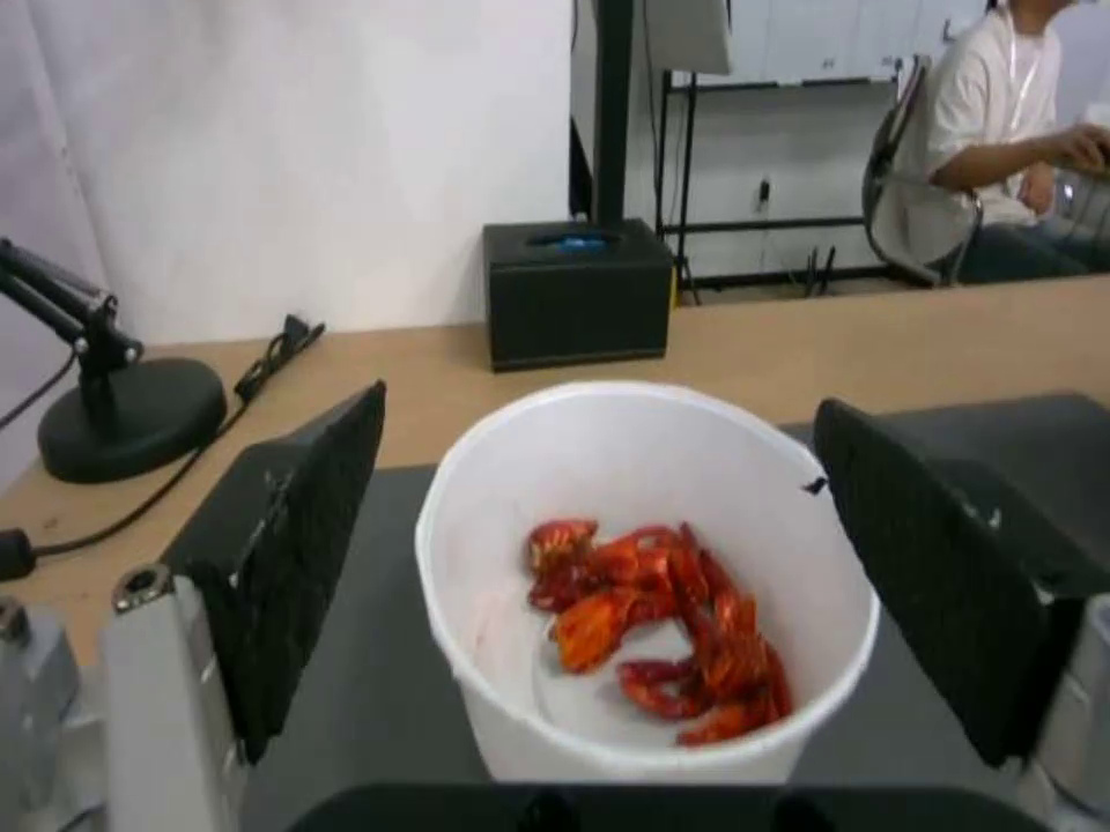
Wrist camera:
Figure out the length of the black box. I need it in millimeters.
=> 203 mm
